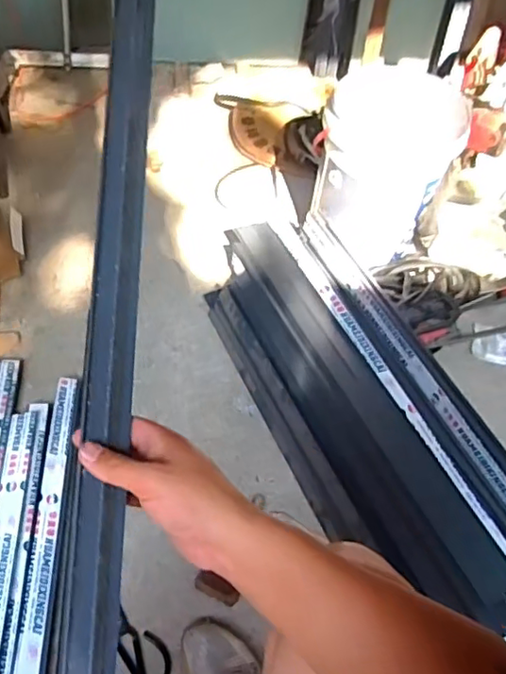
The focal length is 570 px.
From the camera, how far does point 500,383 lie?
1.410 m

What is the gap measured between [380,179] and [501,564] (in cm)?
88.5

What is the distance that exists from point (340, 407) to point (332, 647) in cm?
80.7

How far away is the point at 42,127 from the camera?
1970 mm

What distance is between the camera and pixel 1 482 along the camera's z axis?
102.2 cm

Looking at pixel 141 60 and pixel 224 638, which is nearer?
pixel 141 60

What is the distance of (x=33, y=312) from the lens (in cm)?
139.1

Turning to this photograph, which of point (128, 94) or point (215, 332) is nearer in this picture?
point (128, 94)

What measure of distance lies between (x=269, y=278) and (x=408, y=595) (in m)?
1.020

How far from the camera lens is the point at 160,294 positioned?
149.0 centimetres

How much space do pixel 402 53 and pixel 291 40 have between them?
399mm

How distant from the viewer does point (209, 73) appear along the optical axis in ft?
7.556

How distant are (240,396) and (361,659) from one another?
35.84 inches

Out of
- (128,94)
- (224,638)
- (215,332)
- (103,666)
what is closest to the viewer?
(103,666)

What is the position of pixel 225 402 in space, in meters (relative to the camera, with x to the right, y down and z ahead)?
(-0.067, 0.153, 1.255)

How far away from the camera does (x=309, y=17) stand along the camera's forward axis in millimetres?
2364

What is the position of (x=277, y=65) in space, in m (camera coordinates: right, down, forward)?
(0.058, -0.972, 2.396)

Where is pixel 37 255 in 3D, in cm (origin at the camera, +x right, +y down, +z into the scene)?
(-58.5, -20.9, 152.4)

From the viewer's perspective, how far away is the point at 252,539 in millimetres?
398

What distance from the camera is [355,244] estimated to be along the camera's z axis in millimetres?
1544

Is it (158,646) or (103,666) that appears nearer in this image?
(103,666)

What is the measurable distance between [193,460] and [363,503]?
690mm

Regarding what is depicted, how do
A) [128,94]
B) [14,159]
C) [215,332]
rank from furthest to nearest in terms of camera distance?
1. [14,159]
2. [215,332]
3. [128,94]
